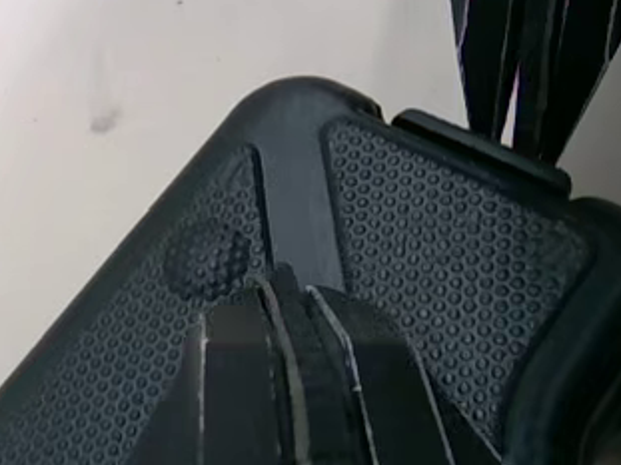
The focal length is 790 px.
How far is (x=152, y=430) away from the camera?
0.068 m

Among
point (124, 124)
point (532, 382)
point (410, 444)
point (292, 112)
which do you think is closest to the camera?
point (410, 444)

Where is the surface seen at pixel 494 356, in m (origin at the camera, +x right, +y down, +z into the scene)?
(0.023, 0.016, 0.099)

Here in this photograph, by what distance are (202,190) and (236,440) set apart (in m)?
0.069

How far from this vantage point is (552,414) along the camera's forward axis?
0.095 m

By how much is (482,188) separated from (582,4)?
30mm

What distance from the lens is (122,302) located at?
0.121 m

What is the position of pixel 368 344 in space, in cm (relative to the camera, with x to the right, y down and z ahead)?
(0.5, 1.1, 7.5)

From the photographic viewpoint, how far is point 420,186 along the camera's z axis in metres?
0.114

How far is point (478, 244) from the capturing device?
0.108 metres

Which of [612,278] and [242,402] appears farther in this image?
[612,278]

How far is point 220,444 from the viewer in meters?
0.060

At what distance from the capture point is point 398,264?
10.9cm

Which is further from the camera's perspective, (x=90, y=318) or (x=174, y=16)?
(x=174, y=16)

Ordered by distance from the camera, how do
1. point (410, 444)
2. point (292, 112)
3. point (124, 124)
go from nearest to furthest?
point (410, 444) < point (292, 112) < point (124, 124)

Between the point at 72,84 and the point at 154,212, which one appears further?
the point at 72,84

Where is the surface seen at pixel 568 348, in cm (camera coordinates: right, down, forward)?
(3.2, 1.4, 9.9)

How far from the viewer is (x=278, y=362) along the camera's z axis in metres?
0.070

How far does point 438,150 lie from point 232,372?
0.195 feet

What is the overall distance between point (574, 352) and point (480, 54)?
50mm

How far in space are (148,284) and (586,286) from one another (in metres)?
0.063

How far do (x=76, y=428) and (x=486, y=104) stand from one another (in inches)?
3.12

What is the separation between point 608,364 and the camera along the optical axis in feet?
0.328
